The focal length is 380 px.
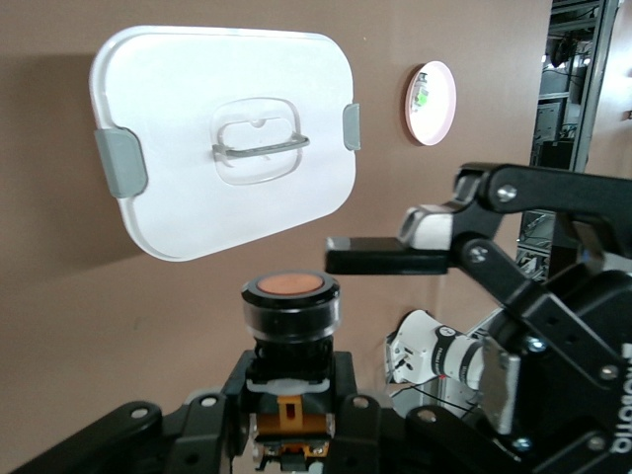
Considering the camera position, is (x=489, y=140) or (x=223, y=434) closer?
(x=223, y=434)

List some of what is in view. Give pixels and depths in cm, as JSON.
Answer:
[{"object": "box", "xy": [222, 133], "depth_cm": 42.1}, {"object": "orange switch", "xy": [291, 309], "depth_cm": 11.9}]

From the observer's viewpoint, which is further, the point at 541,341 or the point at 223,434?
the point at 541,341

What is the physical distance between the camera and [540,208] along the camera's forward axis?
14.1cm

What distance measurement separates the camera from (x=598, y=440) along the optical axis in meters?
0.14

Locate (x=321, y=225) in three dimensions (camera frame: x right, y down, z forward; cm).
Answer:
(0.5, -3.1, 76.1)

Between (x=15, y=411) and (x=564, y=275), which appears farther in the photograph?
(x=15, y=411)

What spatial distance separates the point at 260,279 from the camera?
0.458ft

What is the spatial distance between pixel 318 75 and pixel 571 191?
0.41m

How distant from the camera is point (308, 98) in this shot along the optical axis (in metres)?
0.48

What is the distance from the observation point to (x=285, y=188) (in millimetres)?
495

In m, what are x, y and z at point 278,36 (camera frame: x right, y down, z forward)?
(-0.046, -0.237, 0.439)

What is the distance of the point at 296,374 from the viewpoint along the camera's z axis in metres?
0.12

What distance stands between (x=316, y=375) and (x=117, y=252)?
1.595ft

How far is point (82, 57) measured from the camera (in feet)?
1.47

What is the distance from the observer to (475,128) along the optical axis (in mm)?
1059

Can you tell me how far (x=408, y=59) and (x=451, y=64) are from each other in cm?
17.3

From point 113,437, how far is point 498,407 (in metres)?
0.14
